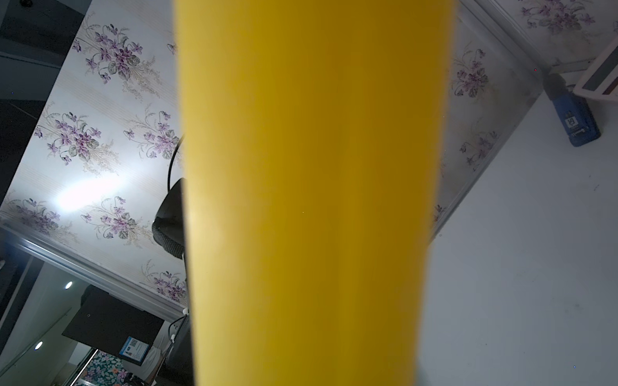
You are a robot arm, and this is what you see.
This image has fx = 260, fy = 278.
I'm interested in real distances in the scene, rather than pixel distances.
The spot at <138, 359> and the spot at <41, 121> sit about 26.0 inches from each other.
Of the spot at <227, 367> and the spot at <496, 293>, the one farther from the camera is the spot at <496, 293>.
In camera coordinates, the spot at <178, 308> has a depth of 28.6 inches.
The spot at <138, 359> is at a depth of 30.1 inches.
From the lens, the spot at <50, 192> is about 23.6 inches away.
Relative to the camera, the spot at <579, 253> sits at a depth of 17.1 inches.
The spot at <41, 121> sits 22.0 inches from the camera.
